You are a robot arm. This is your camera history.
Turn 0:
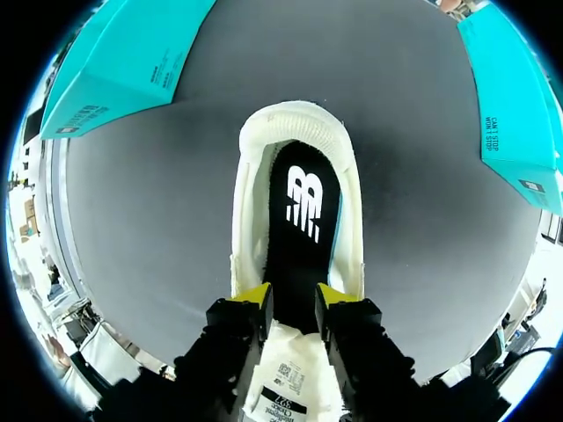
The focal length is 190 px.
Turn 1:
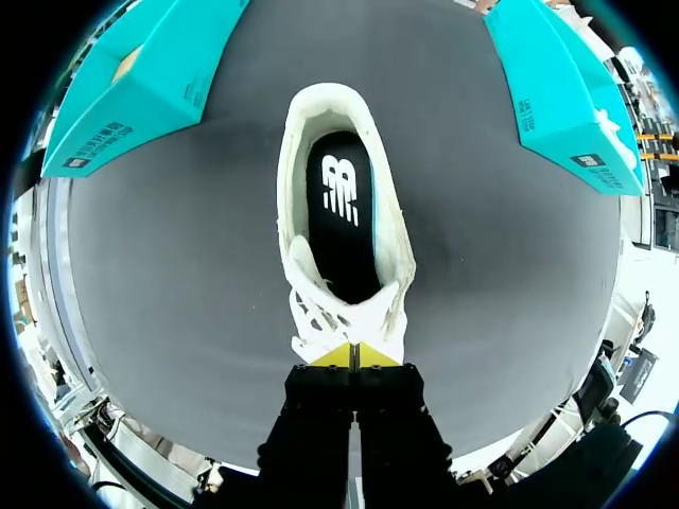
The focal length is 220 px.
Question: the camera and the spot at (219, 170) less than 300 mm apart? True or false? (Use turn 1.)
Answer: True

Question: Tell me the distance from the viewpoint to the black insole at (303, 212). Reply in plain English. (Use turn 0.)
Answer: Roughly 145 mm.

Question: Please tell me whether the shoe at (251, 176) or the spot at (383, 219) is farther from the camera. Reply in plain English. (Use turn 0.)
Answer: Probably the spot at (383, 219).

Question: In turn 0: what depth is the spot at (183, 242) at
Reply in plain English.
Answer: Its depth is about 201 mm.

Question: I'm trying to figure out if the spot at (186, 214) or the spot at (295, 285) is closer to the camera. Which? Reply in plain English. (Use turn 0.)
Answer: Closer: the spot at (295, 285)

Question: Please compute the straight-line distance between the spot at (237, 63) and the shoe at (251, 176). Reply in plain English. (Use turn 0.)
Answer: Around 157 mm, point to point.

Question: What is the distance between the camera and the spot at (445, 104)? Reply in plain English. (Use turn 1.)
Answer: It's roughly 203 mm from the lens.

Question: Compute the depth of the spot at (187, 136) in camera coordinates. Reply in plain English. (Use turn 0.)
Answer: The camera is 167 mm from the spot at (187, 136).

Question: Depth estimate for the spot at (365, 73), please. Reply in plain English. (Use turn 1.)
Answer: 189 mm, roughly.

